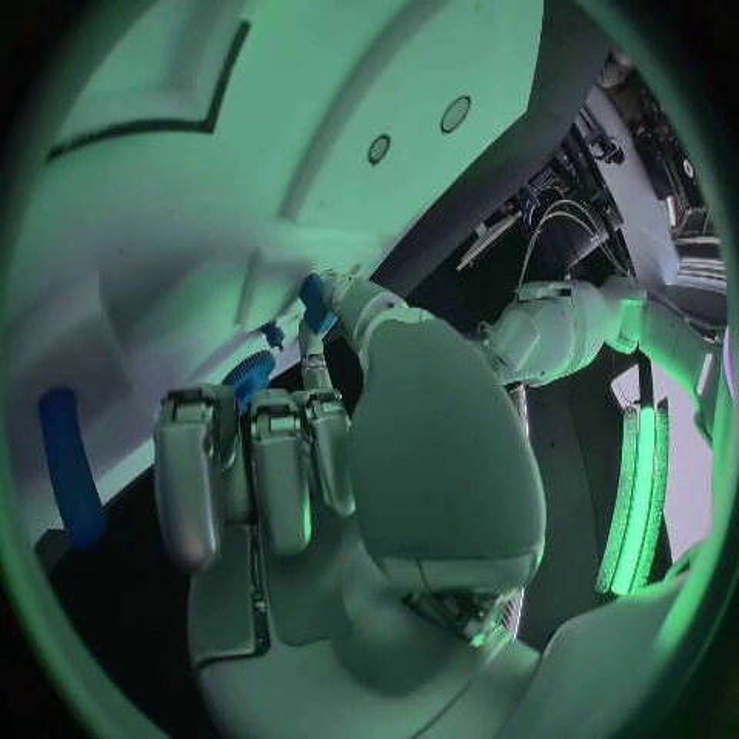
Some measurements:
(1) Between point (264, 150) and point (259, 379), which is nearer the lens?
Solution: Point (264, 150)
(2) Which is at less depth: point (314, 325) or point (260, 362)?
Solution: Point (314, 325)
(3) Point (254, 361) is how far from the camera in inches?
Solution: Roughly 6.7 inches
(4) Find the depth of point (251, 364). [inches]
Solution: Roughly 6.6 inches
